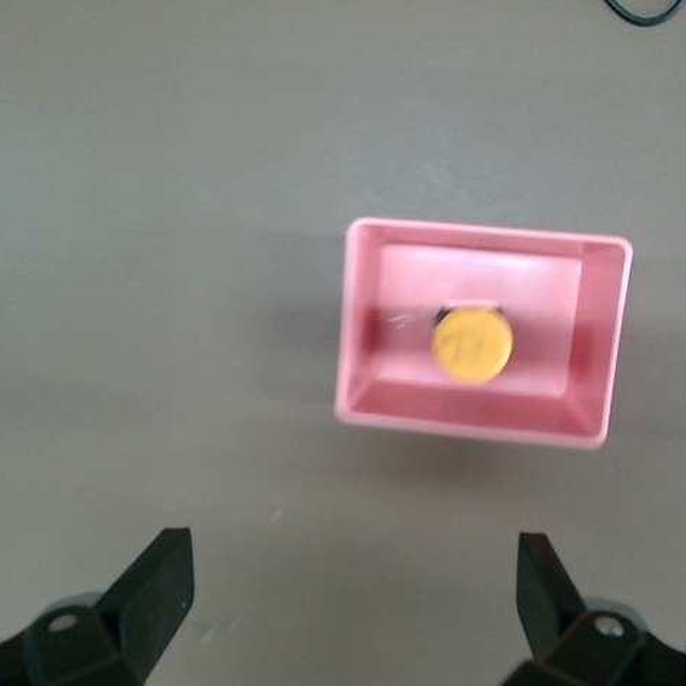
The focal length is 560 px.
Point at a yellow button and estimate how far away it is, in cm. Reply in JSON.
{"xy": [473, 336], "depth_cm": 27.4}
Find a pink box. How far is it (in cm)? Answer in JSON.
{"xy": [559, 285], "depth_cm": 34.6}
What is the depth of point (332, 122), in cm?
34.6
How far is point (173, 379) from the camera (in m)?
0.38
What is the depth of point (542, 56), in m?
0.33
